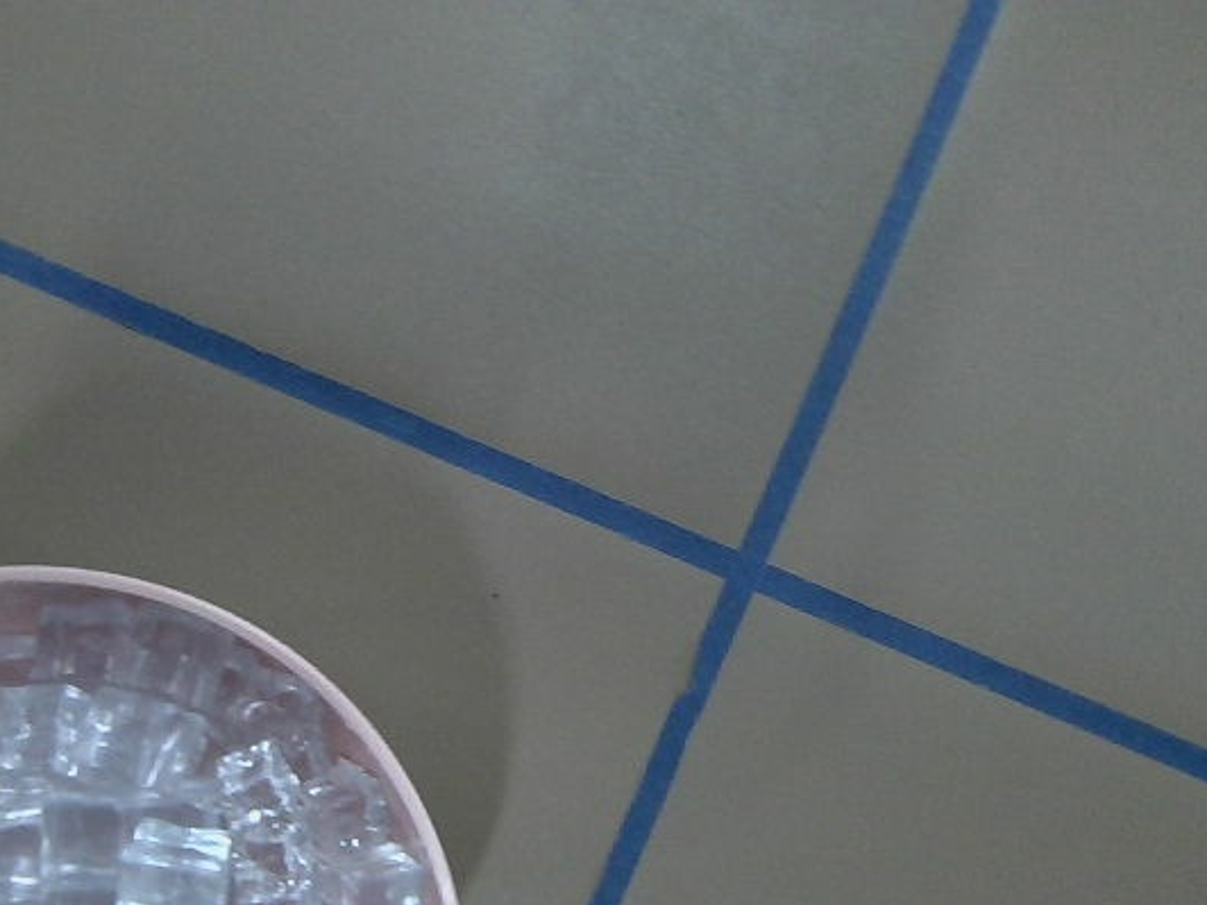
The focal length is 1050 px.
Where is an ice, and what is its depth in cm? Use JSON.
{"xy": [175, 867], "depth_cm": 27.7}
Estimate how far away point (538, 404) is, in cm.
33.7
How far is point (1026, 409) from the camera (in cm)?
33.9
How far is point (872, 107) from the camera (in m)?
0.336
